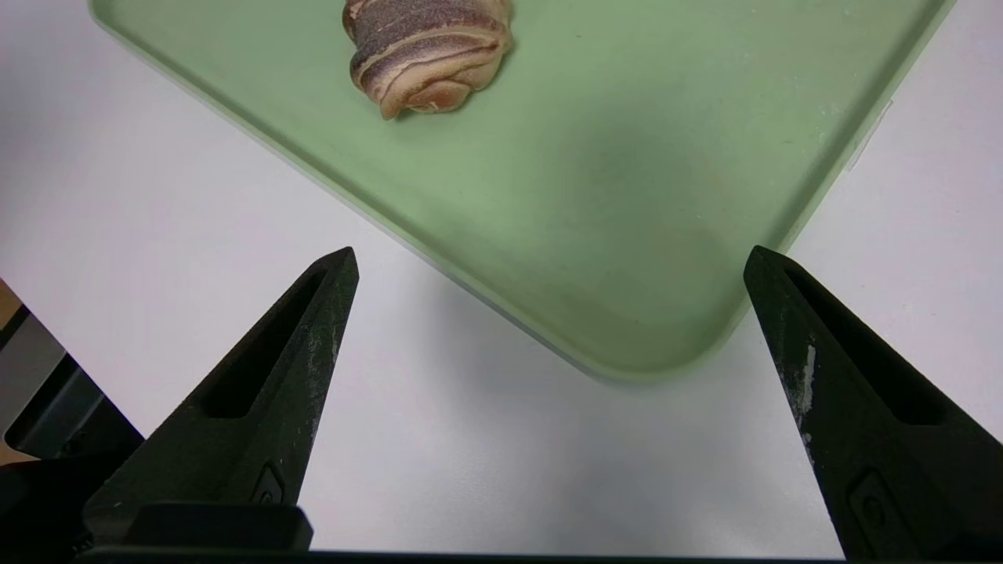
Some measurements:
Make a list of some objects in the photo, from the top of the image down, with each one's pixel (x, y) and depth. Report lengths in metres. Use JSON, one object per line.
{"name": "brown striped pastry", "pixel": [421, 56], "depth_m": 0.188}
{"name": "green tray", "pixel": [610, 192], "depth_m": 0.198}

